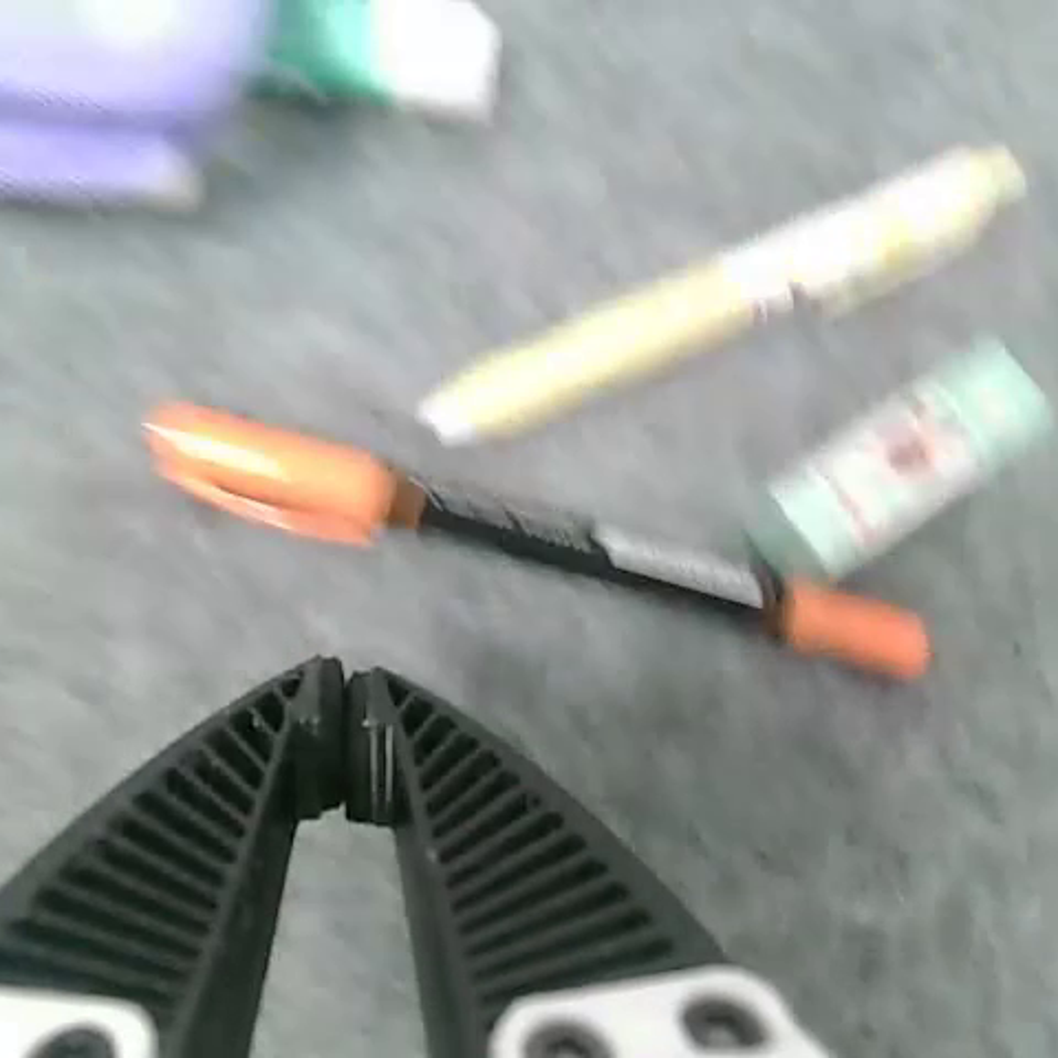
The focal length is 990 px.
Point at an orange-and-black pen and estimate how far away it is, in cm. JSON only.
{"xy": [309, 486], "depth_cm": 17.4}
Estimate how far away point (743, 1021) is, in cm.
7.5
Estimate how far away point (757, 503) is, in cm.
19.2
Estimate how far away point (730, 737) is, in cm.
17.6
